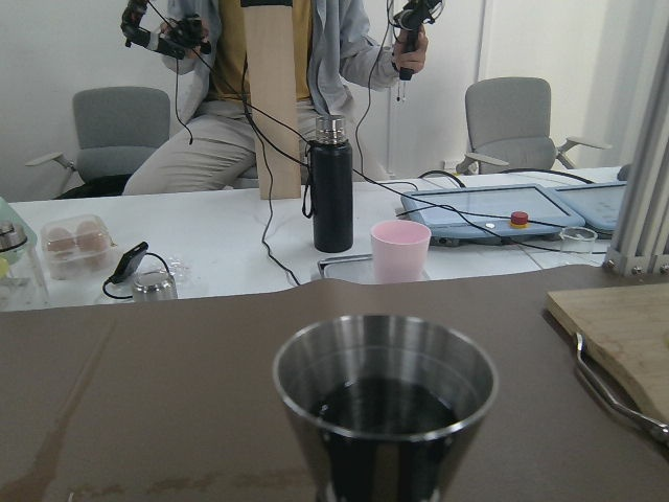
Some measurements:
(1) Give me the depth of the spot at [467, 307]. I need it in centimeters. A rough figure will do.
Solution: The depth is 49 cm.
(2) I'm trying to figure out if the spot at [248, 260] or the spot at [557, 189] is closer to the camera. Which?
Solution: Should be the spot at [248, 260].
(3) Between the spot at [106, 98] and the spot at [636, 336], what's closest to the camera?
Solution: The spot at [636, 336] is closer to the camera.
(4) Find the depth of the spot at [70, 177]. I need it in centimeters. A rough figure will do.
Solution: Around 220 cm.
